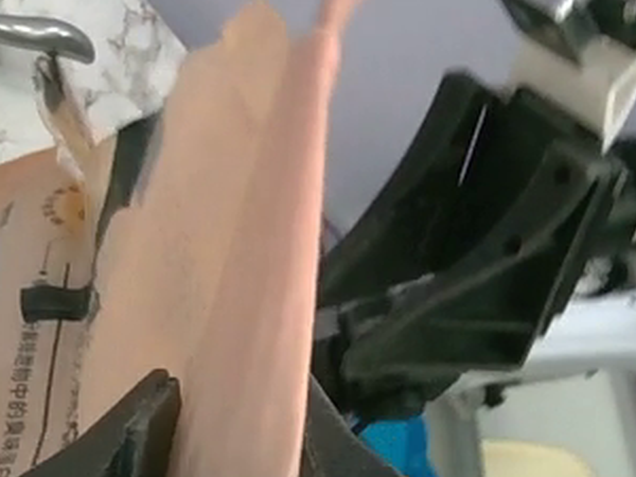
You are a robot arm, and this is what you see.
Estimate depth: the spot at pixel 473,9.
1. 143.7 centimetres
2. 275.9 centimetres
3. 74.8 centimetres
3.
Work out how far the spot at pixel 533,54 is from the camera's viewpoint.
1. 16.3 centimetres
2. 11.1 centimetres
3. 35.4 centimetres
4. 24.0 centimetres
3.
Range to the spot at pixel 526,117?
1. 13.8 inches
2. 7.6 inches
1.
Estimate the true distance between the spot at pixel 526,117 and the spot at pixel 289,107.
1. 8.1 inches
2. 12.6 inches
1.
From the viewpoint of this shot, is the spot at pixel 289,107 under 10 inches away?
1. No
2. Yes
2.
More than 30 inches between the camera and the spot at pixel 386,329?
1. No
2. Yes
1.
